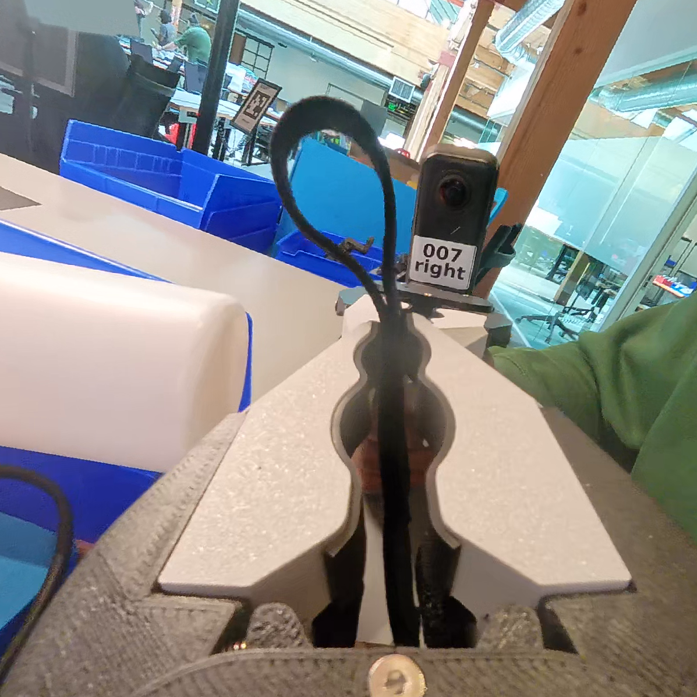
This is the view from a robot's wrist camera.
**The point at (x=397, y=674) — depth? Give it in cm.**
Roughly 5.1 cm.

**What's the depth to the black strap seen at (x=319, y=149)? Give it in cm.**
Maybe 87.8 cm.

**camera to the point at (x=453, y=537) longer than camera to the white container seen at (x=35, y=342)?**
No

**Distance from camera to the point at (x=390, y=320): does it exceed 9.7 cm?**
Yes

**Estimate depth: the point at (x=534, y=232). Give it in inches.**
About 188.5 in from the camera.

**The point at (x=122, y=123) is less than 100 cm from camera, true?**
No

